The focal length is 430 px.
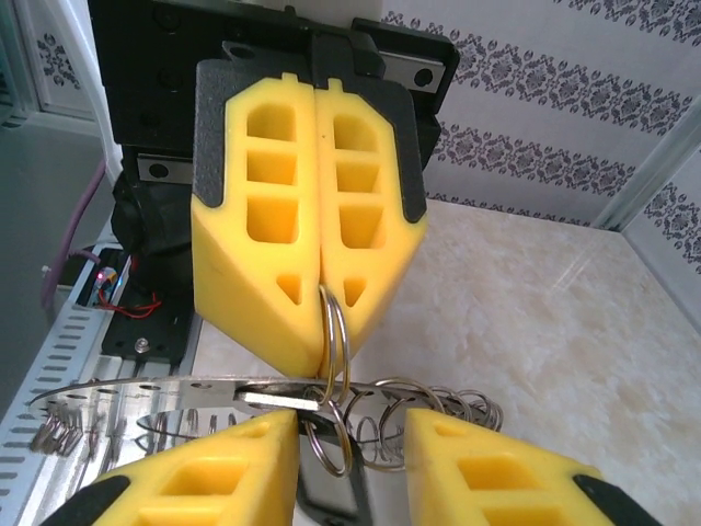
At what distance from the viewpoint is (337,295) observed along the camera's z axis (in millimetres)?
85

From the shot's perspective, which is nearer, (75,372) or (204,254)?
(204,254)

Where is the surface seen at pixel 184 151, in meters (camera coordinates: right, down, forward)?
(-0.051, -0.036, 0.133)

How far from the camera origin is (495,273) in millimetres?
618

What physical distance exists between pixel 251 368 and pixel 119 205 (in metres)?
0.186

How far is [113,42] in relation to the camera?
0.104 meters

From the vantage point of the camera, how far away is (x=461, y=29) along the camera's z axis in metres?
0.597

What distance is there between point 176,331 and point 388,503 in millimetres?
248

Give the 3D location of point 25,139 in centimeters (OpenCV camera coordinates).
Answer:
(-42.8, -16.8, 56.0)

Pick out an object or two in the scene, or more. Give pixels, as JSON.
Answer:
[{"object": "keyring", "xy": [344, 349]}]

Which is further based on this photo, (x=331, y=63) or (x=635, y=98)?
(x=635, y=98)

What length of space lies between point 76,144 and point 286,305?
2.099 feet

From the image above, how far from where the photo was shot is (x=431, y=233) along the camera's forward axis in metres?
0.647

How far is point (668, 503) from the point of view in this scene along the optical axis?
16.72 inches

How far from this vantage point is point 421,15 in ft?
1.909

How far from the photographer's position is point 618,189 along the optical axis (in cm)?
81.8

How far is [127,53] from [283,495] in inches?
4.25

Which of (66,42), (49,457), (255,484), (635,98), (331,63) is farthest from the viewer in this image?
(635,98)
